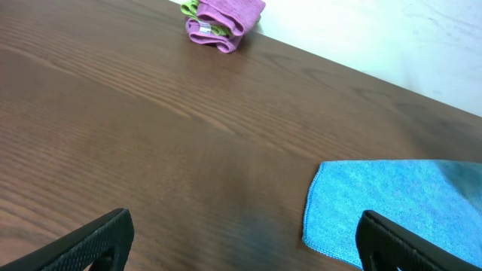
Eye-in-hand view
Need depth of the folded purple cloth at (225, 22) from the camera. Tell me briefly.
Answer: 41.4 cm.
does the tool need to go right to center on the folded purple cloth at (225, 22)
Yes or no?
Answer: no
